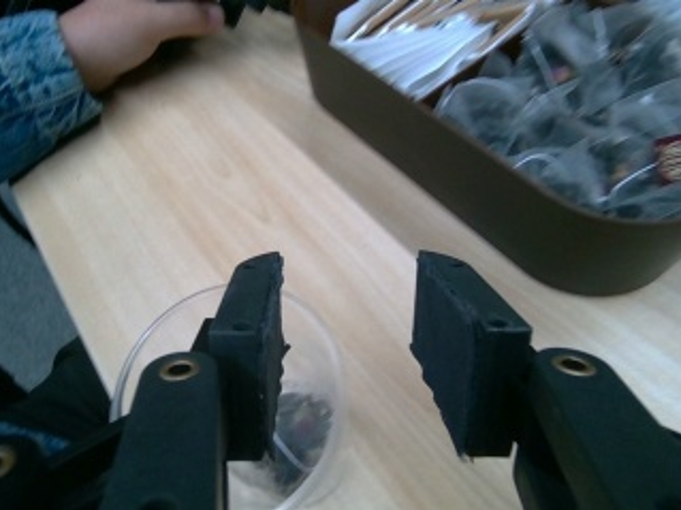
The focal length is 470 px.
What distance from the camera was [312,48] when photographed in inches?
10.63

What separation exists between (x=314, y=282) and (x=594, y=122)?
0.506 ft

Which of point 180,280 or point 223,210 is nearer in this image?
point 180,280

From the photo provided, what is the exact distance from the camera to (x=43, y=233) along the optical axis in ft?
0.979

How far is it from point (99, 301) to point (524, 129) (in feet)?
0.822

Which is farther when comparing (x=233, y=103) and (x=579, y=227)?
(x=233, y=103)

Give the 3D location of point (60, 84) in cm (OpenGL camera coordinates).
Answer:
(-19.0, 11.6, -30.1)

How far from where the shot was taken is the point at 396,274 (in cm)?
24.6

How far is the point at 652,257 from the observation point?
0.193 m

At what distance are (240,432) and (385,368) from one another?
0.503 ft

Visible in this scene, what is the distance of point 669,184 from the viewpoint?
19.3cm

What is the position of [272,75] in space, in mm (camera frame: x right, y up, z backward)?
(-52, 135, -346)

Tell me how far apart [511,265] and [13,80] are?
1.072ft

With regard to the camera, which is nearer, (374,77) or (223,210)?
(374,77)

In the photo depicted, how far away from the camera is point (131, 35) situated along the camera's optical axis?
31.9 cm

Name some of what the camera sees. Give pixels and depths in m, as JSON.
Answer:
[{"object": "cup", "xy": [180, 321], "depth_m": 0.249}, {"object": "bag", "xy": [297, 410], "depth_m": 0.213}]

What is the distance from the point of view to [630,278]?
0.209 m

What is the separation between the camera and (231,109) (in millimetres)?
332
